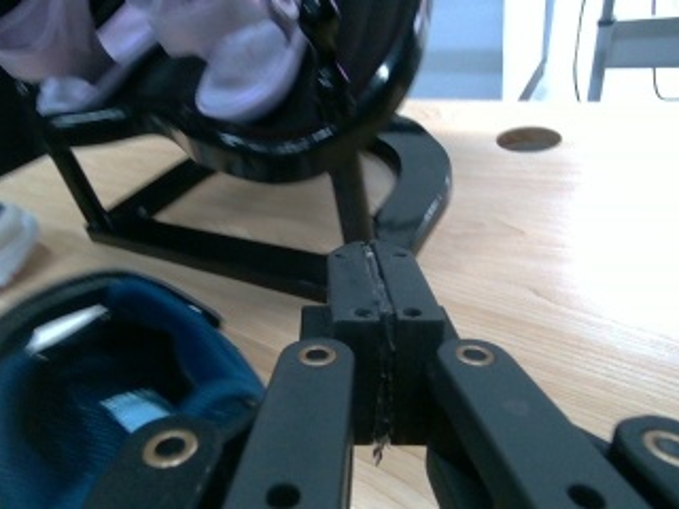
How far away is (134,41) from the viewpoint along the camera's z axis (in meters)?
0.29

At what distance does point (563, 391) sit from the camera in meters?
0.20

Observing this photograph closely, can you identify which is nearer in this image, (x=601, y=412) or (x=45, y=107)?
(x=601, y=412)

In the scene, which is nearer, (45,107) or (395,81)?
(395,81)

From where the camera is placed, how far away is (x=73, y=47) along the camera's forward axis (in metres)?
0.26

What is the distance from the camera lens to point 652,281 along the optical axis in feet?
0.78

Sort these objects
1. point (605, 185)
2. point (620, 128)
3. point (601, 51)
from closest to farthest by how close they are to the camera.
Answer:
point (605, 185)
point (620, 128)
point (601, 51)

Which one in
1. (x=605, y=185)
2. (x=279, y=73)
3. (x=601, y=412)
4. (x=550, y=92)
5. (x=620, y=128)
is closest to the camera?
(x=601, y=412)

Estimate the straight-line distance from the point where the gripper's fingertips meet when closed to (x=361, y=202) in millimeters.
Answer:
114

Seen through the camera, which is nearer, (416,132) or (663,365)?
(663,365)

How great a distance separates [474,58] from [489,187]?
4.788 ft

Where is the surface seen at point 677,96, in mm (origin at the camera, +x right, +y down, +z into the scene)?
(1295, -606, 1785)

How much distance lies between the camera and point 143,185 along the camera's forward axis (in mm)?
414

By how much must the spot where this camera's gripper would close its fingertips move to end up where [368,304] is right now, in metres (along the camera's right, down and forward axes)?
(-0.001, 0.002, -0.031)

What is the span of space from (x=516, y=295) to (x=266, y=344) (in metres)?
0.14

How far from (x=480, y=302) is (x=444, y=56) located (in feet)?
5.27

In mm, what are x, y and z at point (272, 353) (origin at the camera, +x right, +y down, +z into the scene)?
(-35, 52, 242)

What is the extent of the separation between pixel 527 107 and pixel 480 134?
0.07 meters

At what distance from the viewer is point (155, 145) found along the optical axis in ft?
1.74

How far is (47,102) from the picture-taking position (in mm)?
298

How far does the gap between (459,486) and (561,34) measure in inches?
97.75

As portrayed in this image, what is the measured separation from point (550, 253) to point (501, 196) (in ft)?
0.22

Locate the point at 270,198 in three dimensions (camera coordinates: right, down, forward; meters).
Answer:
(-0.057, -0.046, 0.379)

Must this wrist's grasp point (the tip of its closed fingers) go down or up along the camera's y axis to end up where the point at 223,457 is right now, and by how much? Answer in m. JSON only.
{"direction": "down", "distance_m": 0.018}

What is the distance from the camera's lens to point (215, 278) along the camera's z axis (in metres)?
0.30

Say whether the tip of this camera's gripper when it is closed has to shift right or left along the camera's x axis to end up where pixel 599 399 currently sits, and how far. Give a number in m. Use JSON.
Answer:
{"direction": "right", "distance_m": 0.101}

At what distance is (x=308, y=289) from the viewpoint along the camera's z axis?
0.27m
